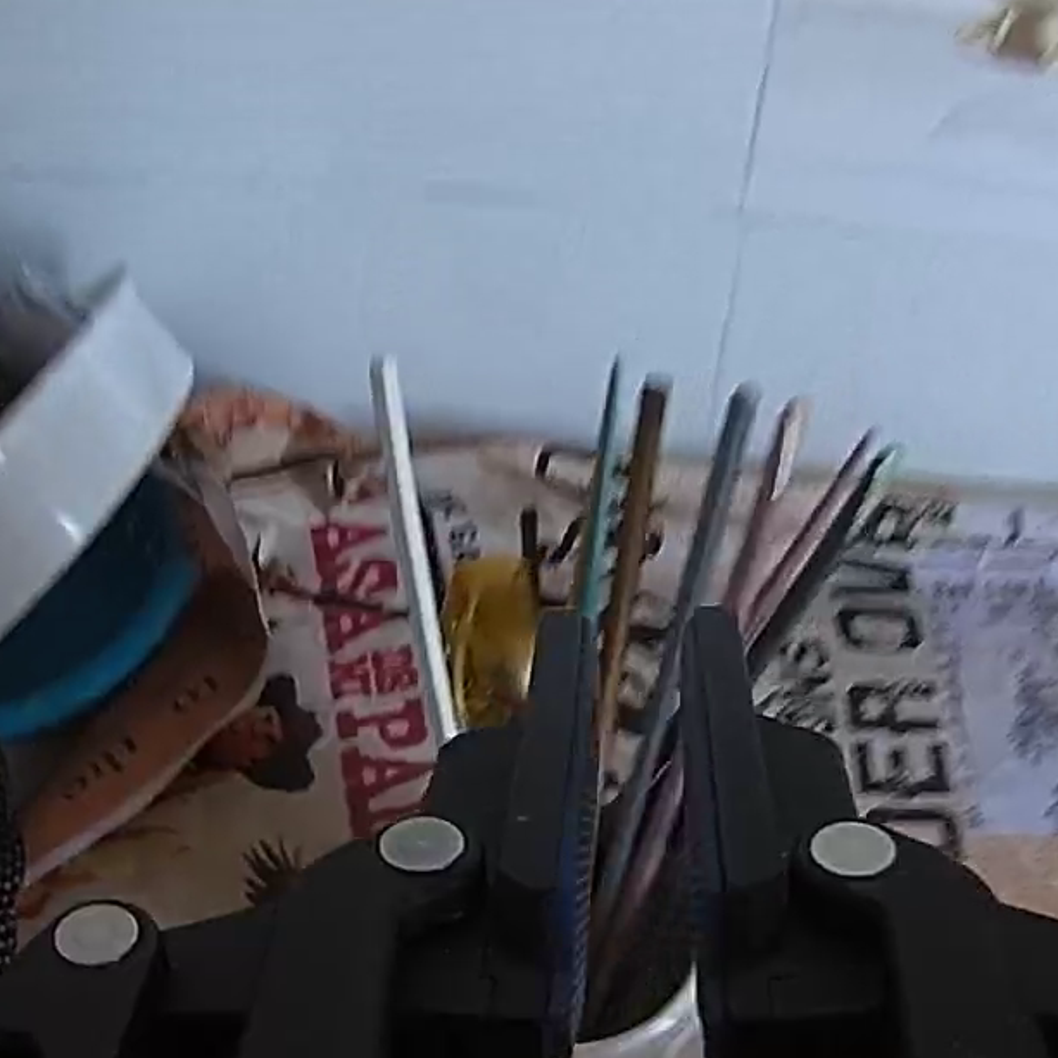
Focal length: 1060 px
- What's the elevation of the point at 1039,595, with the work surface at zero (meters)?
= 0.000
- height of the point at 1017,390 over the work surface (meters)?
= 0.098
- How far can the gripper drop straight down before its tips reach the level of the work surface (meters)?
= 0.253
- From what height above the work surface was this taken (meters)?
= 0.358
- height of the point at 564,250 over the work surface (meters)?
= 0.147
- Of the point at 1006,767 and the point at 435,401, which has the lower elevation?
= point at 1006,767
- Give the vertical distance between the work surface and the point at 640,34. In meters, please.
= 0.239
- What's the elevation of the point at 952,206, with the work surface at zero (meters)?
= 0.183
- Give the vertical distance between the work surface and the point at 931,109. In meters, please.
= 0.223
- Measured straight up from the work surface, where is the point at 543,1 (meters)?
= 0.249
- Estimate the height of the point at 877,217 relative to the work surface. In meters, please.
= 0.175
